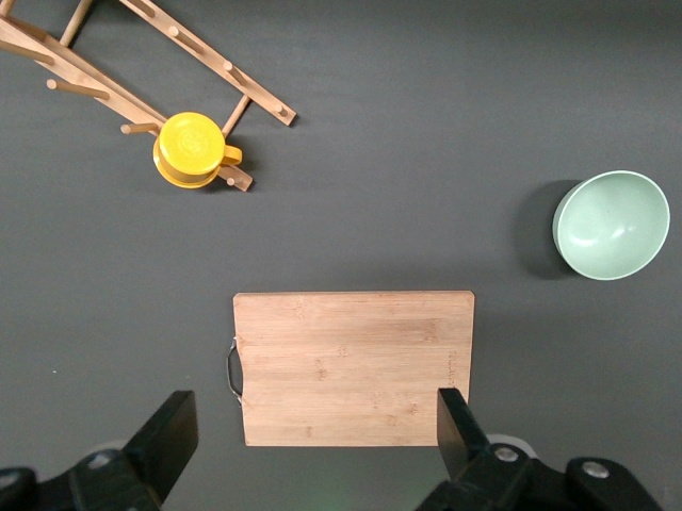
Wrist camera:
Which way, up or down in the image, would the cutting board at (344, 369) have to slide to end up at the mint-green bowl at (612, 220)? up
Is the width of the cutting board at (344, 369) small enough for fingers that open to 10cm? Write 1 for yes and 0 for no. 0
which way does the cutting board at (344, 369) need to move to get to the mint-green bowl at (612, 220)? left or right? right
